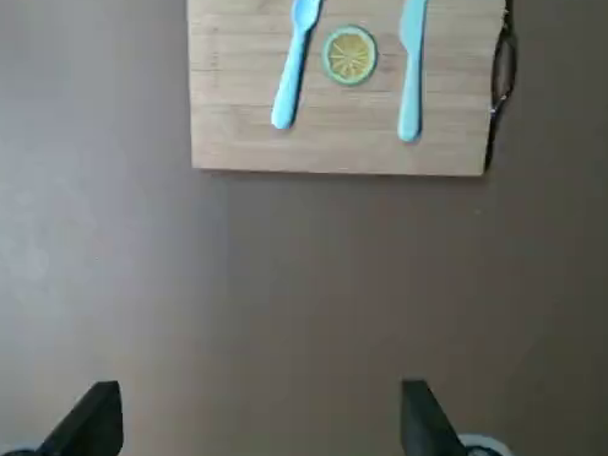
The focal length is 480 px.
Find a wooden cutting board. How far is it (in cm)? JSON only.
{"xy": [240, 107], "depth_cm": 52.3}
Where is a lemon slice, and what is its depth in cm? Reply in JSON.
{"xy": [352, 55], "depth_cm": 50.4}
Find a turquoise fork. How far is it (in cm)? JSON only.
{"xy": [294, 50], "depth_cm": 50.2}
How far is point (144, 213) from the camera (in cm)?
57.6
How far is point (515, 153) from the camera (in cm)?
54.1
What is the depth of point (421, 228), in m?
0.568
